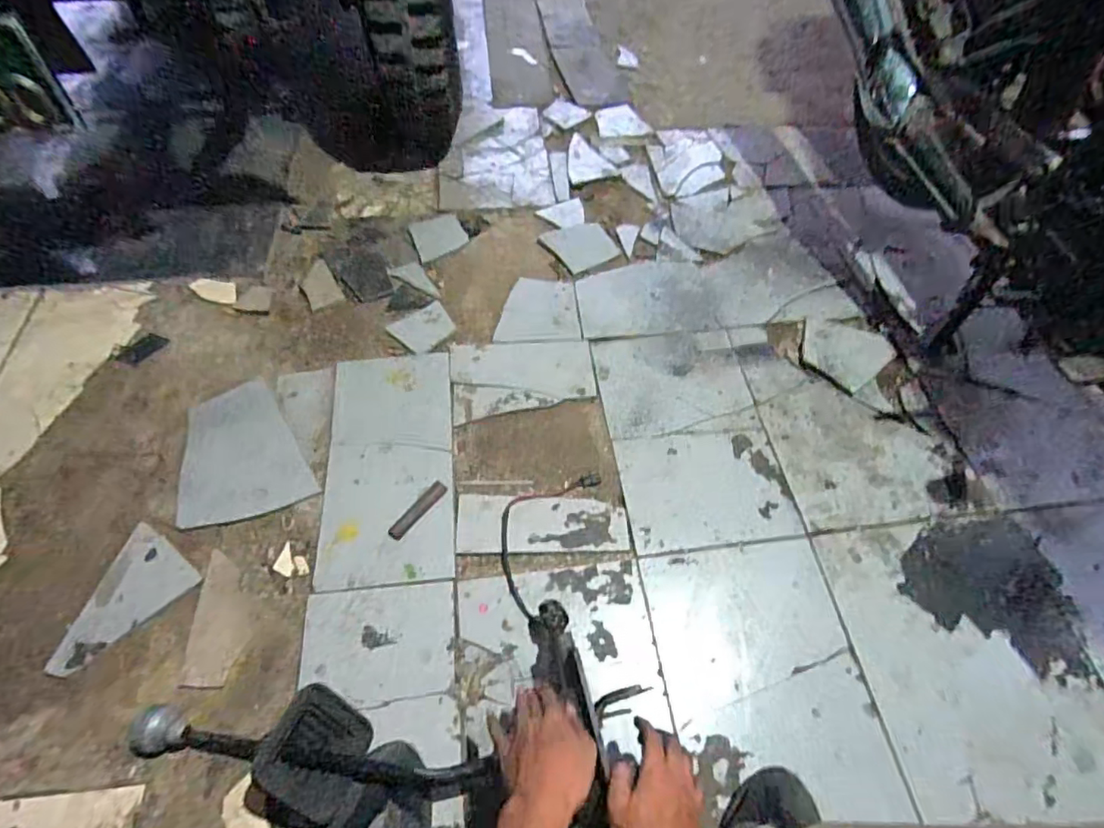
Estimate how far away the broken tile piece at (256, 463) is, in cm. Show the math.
Endpoints: (175, 524), (311, 467)
True span ≈ 22.7 cm
Span in pixels = sqrt((311 - 175)^2 + (524 - 467)^2) = 147 px
Focal length ≈ 580 px
Depth = focal length * true span / span in pixels = 580 * 22.7 / 147 = 89.6 cm
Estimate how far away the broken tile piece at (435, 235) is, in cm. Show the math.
Endpoints: (414, 246), (462, 226)
True span ≈ 10.5 cm
Span in pixels = sqrt((462 - 414)^2 + (246 - 226)^2) = 52 px
Depth = focal length * true span / span in pixels = 580 * 10.5 / 52 = 117.1 cm
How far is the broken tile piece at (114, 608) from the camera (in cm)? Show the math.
Endpoints: (153, 528), (53, 676)
True span ≈ 23.8 cm
Span in pixels = sqrt((153 - 53)^2 + (676 - 528)^2) = 179 px
Depth = focal length * true span / span in pixels = 580 * 23.8 / 179 = 77.1 cm
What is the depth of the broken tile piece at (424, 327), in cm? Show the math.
Endpoints: (398, 342), (449, 315)
True span ≈ 10.5 cm
Span in pixels = sqrt((449 - 398)^2 + (342 - 315)^2) = 58 px
Depth = focal length * true span / span in pixels = 580 * 10.5 / 58 = 105.0 cm
